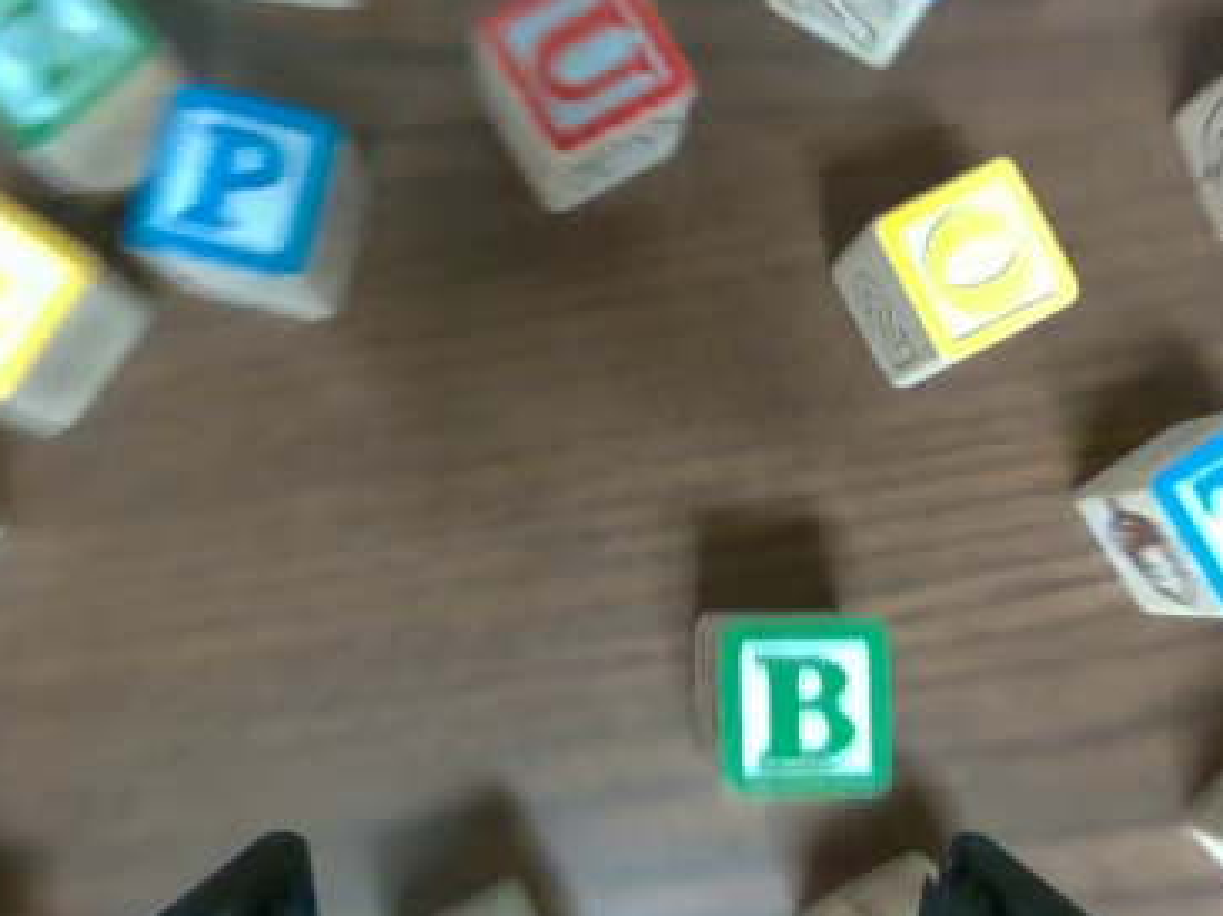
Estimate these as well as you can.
What gripper opening do I need for the yellow block at (964, 239)? I need it in centimeters.

approx. 2.9 centimetres

